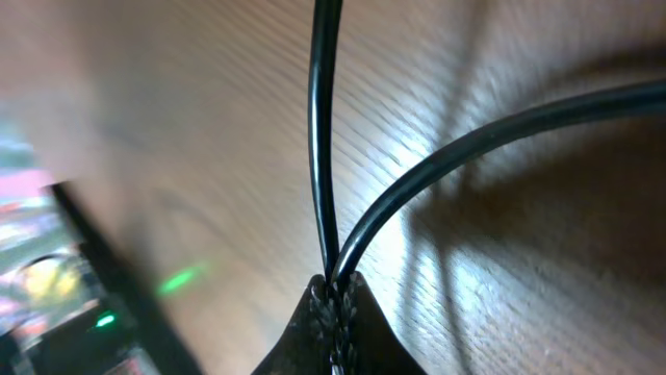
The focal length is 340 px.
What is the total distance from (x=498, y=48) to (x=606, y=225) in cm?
4.5

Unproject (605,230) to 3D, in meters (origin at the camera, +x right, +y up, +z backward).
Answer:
(0.060, -0.010, -0.073)

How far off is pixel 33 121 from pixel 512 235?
548mm

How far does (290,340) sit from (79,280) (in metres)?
0.410

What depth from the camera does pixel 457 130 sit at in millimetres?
86

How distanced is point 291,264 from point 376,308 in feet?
0.284

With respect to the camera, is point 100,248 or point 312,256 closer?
point 312,256

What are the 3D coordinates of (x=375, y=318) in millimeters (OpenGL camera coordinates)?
(9, -27, -70)

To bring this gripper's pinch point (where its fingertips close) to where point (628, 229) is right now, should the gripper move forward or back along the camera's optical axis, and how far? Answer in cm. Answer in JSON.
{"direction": "back", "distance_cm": 2.4}

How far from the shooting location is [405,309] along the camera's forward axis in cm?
11.9

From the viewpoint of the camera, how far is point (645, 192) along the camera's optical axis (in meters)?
0.067

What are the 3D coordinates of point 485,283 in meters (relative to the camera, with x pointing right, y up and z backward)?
(0.044, -0.028, -0.096)

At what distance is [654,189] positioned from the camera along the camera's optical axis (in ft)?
0.215

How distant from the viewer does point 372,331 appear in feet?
0.209

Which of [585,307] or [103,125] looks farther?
[103,125]

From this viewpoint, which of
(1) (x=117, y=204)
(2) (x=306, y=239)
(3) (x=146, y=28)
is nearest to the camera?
(2) (x=306, y=239)

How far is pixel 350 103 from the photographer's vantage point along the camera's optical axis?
0.105 meters

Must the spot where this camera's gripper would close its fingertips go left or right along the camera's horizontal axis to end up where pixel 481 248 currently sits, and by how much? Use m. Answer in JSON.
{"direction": "right", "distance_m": 0.042}

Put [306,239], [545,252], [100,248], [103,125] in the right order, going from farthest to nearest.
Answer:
[100,248]
[103,125]
[306,239]
[545,252]

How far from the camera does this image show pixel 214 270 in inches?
8.46

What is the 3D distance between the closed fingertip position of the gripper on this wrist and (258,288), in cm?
10.1

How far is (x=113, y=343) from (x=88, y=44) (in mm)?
270

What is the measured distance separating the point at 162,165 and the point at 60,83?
177 mm

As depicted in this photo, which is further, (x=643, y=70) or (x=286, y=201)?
(x=286, y=201)

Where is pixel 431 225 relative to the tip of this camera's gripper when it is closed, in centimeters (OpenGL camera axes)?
(3.0, 2.3, -0.6)

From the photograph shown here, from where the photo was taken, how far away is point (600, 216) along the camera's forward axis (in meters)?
0.073

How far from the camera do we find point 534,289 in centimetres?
8.7
